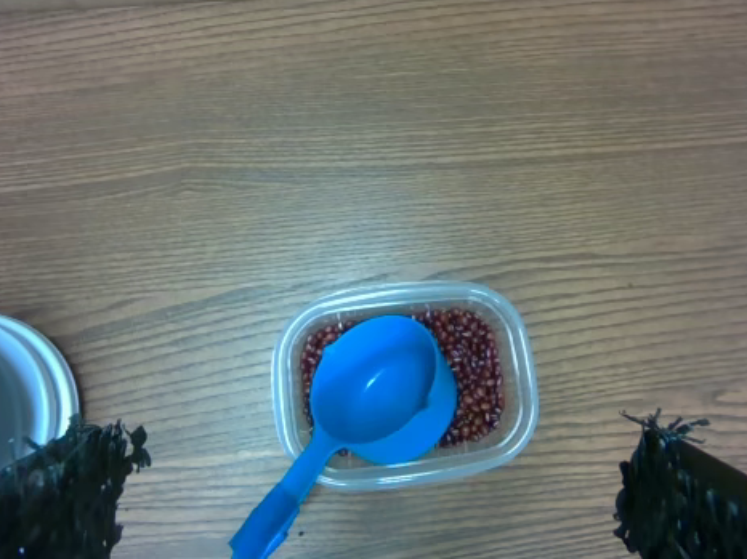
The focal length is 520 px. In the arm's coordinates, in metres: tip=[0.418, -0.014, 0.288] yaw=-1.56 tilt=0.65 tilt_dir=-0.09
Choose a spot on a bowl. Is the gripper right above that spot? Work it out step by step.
Bowl: pixel (363, 303)
Spot straight below the gripper: (355, 407)
Offset right in the image ≈ 0.005 m
Offset up in the image ≈ 0.062 m
Image right, in the arm's axes = (cos(yaw), sin(yaw)) = (cos(-1.56), sin(-1.56)) = (0.011, -1.000)
Image up, in the arm's axes = (-sin(yaw), cos(yaw)) = (1.000, 0.011)
Move = offset right * image right + offset up * image up = 0.005 * (0.011, -1.000) + 0.062 * (1.000, 0.011) = (0.062, -0.004) m
Goal = tip + move = (0.418, -0.014) + (0.062, -0.004) = (0.480, -0.018) m
Distance to move = sqrt(0.062^2 + (-0.004)^2) = 0.062 m
Lined up (within 0.02 m)? 0.062 >= 0.02, so no
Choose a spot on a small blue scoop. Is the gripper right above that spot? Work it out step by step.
Small blue scoop: pixel (383, 390)
Spot straight below the gripper: (355, 407)
Offset right in the image ≈ 0.015 m
Offset up in the image ≈ 0.010 m
Image right, in the arm's axes = (cos(yaw), sin(yaw)) = (cos(-1.56), sin(-1.56)) = (0.011, -1.000)
Image up, in the arm's axes = (-sin(yaw), cos(yaw)) = (1.000, 0.011)
Move = offset right * image right + offset up * image up = 0.015 * (0.011, -1.000) + 0.010 * (1.000, 0.011) = (0.010, -0.015) m
Goal = tip + move = (0.418, -0.014) + (0.010, -0.015) = (0.428, -0.029) m
Distance to move = sqrt(0.010^2 + (-0.015)^2) = 0.018 m
Lined up (within 0.02 m)? 0.018 < 0.02, so yes
